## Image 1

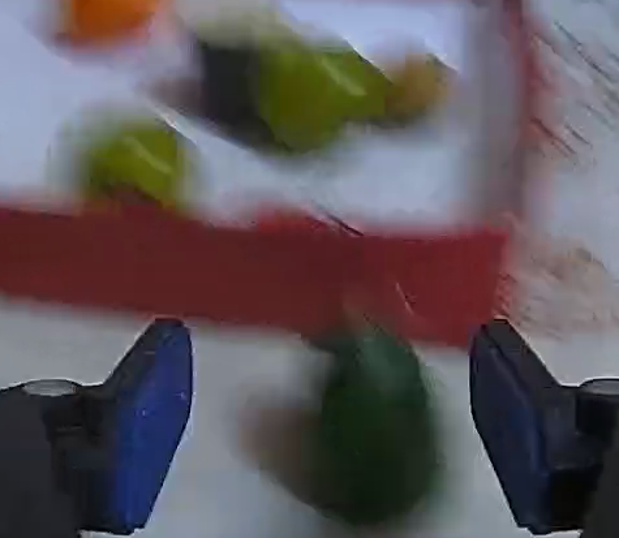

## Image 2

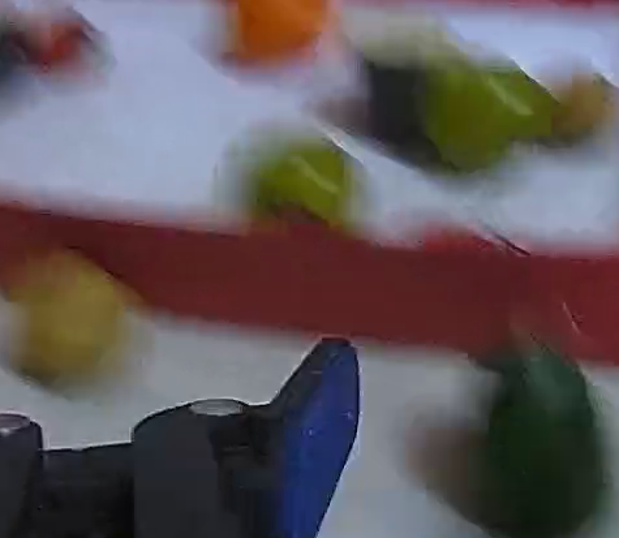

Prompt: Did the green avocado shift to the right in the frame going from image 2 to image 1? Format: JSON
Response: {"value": "no"}

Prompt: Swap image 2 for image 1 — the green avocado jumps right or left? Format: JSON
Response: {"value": "left"}

